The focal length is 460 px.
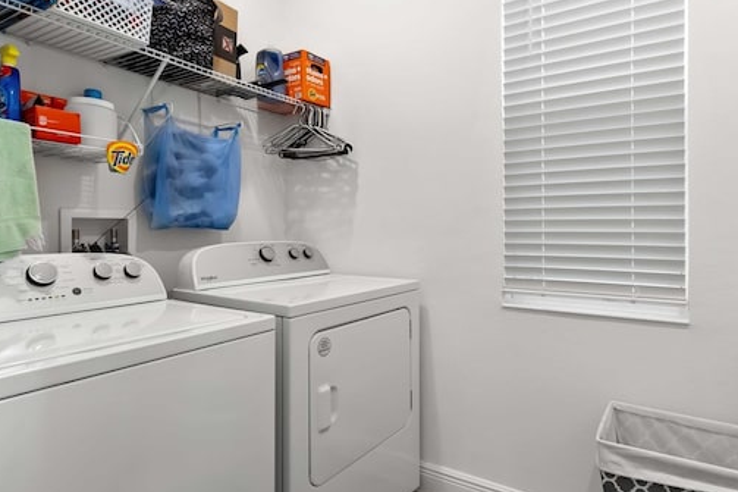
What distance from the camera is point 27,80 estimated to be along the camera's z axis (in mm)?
1499

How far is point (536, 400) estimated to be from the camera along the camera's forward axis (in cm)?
170

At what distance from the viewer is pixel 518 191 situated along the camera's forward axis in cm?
174

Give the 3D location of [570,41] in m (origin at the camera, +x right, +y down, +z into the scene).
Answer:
(0.73, -0.73, 1.62)

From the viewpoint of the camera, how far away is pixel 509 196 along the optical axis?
5.78 feet

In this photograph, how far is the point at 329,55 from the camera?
2262 mm

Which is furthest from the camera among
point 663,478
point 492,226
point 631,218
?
point 492,226

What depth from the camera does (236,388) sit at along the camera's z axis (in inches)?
45.8

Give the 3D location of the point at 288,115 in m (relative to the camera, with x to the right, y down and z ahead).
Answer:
(-0.41, -0.67, 2.35)

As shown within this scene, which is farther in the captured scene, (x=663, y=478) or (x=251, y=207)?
(x=251, y=207)

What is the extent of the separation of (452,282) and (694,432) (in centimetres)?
95

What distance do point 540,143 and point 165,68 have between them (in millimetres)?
1427

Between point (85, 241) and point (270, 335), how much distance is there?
2.84 feet

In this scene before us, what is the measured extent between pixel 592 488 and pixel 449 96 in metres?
1.59

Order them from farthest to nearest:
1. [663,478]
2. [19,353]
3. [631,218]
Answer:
[631,218] > [663,478] > [19,353]

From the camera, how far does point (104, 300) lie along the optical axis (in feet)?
4.57

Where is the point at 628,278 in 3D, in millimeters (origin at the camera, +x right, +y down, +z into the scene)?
(891, 111, 1527)

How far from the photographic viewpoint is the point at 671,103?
1.43 meters

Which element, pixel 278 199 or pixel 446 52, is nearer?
pixel 446 52

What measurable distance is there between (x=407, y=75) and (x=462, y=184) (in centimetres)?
56

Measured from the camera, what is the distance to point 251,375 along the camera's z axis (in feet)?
3.95

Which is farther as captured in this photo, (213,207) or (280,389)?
(213,207)

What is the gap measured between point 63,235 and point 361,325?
104 centimetres
